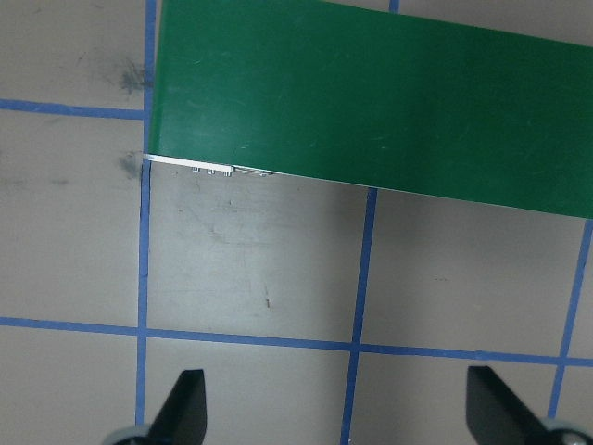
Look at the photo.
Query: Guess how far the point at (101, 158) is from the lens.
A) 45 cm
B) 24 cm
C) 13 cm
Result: A) 45 cm
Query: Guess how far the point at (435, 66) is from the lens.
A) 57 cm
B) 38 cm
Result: B) 38 cm
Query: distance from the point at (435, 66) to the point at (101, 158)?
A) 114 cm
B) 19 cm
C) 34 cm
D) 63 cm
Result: C) 34 cm
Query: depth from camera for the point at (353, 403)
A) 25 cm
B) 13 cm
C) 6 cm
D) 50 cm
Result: D) 50 cm
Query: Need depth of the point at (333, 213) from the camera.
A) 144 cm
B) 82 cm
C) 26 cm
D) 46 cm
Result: D) 46 cm
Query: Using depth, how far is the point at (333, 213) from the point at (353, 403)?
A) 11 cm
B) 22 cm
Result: B) 22 cm
